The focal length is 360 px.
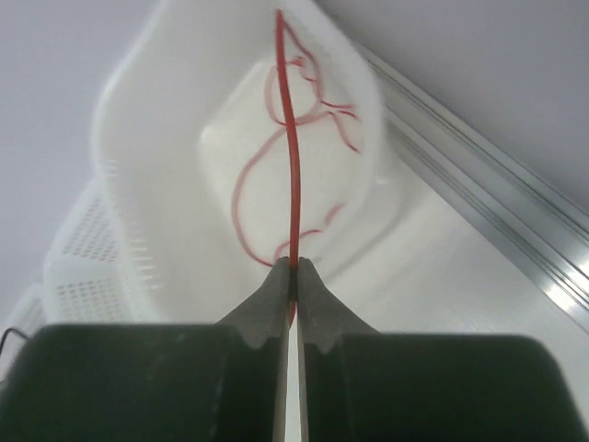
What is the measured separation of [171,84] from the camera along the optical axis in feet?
1.485

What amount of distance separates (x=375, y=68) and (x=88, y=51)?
12.43 inches

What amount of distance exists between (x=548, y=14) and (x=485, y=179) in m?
0.130

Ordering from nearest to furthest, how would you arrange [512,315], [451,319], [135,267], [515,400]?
[515,400] → [512,315] → [451,319] → [135,267]

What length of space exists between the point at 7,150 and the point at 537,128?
54.8 cm

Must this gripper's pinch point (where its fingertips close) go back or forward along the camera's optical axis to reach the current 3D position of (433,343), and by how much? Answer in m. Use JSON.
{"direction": "back", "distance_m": 0.116}

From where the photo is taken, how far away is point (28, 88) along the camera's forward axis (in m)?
0.389

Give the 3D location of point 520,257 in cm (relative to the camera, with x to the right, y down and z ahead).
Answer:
(18.8, 2.6, 29.8)

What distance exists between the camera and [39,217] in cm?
51.0

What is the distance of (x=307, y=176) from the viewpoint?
42.2cm

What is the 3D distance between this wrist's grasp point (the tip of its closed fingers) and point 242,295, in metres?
0.291

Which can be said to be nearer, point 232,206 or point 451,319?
point 451,319

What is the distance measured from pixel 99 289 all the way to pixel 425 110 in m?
0.531

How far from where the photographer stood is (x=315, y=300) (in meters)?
0.096

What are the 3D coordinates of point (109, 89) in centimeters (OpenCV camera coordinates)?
(-22.1, -16.1, 42.1)

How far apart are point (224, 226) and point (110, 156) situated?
15.8 centimetres

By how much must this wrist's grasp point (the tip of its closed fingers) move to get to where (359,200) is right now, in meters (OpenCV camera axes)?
(0.043, -0.034, 0.088)

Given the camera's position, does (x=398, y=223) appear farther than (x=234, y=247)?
No

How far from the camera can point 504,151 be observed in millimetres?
301

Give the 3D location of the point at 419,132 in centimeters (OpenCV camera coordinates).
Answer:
(12.1, -9.2, 35.0)

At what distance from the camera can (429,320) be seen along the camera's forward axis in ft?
1.079

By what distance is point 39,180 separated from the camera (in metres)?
0.471

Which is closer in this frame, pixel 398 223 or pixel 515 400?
pixel 515 400

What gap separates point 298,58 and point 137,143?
0.743 ft

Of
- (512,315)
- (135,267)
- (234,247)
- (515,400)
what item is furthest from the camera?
(234,247)

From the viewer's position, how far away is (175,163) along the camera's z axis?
1.593 feet

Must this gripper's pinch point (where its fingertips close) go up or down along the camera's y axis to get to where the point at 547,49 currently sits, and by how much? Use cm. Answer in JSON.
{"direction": "up", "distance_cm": 13.9}
